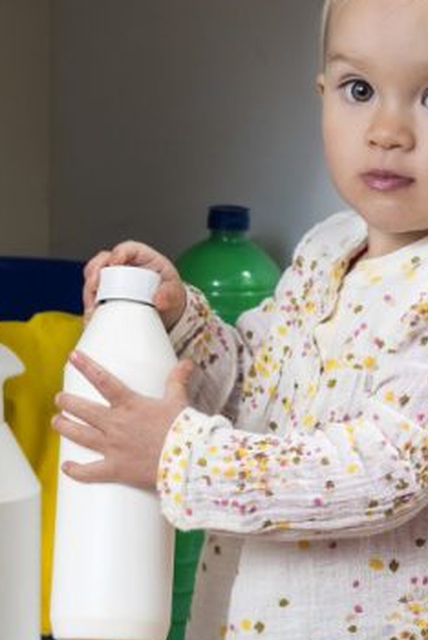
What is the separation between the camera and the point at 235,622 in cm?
117

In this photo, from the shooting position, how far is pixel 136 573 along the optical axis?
44.2 inches

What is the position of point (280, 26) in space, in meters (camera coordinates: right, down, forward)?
(0.05, -0.23, 1.55)

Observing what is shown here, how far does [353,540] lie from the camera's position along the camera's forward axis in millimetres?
1140

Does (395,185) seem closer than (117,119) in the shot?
Yes

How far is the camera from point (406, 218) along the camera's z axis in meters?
1.14

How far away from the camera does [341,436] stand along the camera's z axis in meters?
1.08

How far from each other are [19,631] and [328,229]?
0.37 metres

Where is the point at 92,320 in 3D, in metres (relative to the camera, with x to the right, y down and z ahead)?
(-0.07, 0.00, 1.16)

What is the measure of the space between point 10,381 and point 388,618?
1.51ft

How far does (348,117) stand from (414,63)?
6cm

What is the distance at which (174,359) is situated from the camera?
1167 mm

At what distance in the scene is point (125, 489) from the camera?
1.13 metres

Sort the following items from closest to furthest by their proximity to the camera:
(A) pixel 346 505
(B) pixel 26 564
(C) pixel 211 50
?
(A) pixel 346 505, (B) pixel 26 564, (C) pixel 211 50

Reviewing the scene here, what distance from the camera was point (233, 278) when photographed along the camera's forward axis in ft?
5.13

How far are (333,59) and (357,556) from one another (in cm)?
30

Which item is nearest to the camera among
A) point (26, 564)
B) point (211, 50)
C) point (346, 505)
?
point (346, 505)

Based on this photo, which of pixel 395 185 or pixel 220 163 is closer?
pixel 395 185

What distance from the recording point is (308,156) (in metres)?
1.55

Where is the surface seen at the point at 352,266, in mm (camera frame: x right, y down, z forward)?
(87, -34, 1211)

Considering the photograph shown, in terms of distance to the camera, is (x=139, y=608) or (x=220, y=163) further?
(x=220, y=163)

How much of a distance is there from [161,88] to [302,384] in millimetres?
538

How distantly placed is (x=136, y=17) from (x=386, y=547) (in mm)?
707
